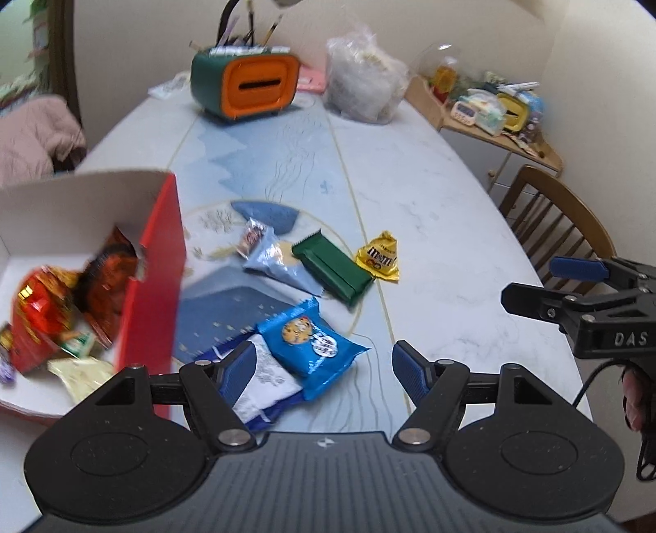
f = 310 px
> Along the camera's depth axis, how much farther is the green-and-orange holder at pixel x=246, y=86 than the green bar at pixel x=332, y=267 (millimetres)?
172 mm.
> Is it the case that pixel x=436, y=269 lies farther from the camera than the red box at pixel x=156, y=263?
Yes.
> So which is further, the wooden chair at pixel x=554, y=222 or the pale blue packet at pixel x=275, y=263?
The wooden chair.
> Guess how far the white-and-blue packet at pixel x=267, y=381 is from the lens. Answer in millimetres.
235 mm.
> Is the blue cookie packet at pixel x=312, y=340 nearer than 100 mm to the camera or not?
No.
